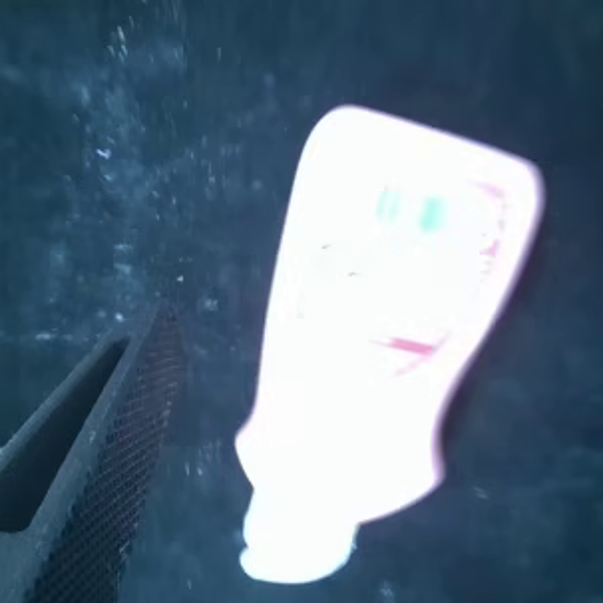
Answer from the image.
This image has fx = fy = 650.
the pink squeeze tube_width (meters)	0.045
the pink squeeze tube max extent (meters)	0.116
